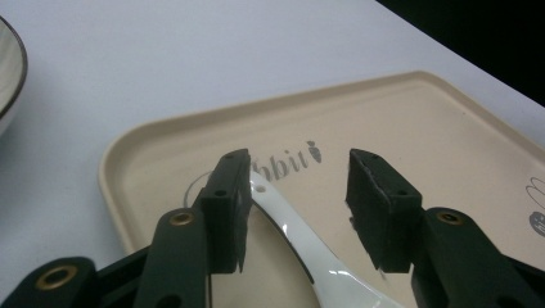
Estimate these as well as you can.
At which pixel can you see a white ceramic spoon, and how far away, in millimetres?
<302, 248>, 128 mm
Give me the depth of the point at <301, 275>. (Unit: millimetres) No need to be exact.
131 mm.
Is a beige tray in the frame?
Yes.
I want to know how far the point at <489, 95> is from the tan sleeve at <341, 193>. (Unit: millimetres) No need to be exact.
No tan sleeve visible.
Based on this photo, what's the distance between the point at <22, 214> and the point at <160, 173>? (Unit: millimetres) No need to be exact.
56 mm.
